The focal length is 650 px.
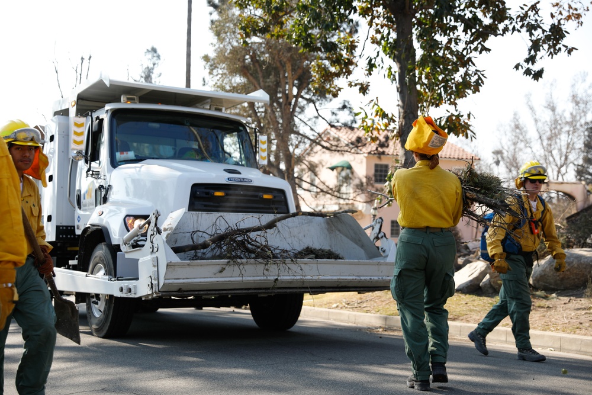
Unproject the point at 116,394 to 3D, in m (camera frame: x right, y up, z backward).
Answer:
(-1.34, -1.47, -4.88)

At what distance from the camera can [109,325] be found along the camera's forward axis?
7270mm

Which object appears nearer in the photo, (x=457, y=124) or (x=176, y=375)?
(x=176, y=375)

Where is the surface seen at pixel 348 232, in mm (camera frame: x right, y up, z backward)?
(640, -422, -7898)

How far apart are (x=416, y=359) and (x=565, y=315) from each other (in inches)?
186

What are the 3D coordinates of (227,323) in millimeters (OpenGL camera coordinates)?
(-997, -1839, -9531)

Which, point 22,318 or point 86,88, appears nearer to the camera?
point 22,318

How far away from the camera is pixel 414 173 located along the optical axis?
507 centimetres

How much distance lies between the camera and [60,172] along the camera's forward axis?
351 inches

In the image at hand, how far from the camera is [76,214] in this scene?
8.59m

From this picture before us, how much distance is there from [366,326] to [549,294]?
290 centimetres

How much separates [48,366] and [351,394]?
88.5 inches

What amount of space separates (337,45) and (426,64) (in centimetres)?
230

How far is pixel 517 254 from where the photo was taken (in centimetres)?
647

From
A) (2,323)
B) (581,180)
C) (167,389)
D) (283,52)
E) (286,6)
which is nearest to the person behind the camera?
(2,323)

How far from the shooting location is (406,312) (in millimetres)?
5000

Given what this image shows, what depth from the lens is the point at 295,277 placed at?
6605mm

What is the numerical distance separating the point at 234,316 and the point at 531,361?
217 inches

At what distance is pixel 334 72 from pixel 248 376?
8.31m

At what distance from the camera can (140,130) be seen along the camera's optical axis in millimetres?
8188

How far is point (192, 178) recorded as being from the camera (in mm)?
7172

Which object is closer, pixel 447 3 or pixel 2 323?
pixel 2 323

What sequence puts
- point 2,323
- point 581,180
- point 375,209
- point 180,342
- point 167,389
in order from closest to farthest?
1. point 2,323
2. point 167,389
3. point 180,342
4. point 375,209
5. point 581,180
